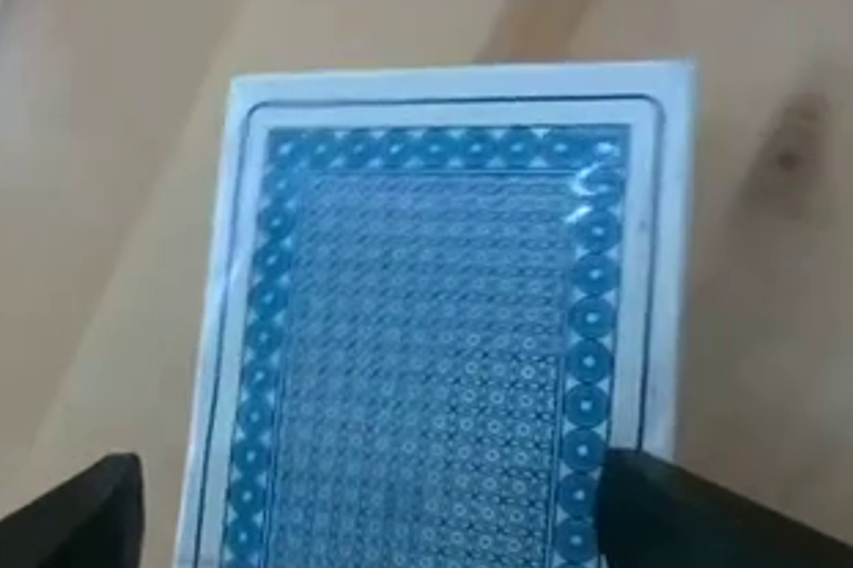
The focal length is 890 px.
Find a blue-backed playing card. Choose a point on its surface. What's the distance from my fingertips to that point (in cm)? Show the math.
Where the fingertips would meet: at (381, 487), depth ≈ 11.0 cm
Blue-backed playing card: at (440, 338), depth ≈ 11.4 cm
Ahead = object depth - fingertip depth = 11.4 - 11.0 = 0.4 cm
Right of the fingertips ≈ 0.8 cm
Down from the fingertips ≈ -1.8 cm
Distance = √(ahead² + right² + down²) = √(0.4² + 0.8² + (-1.8)²) = 2.0 cm
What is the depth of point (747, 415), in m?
0.119
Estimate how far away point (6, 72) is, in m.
0.168
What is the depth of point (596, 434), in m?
0.107
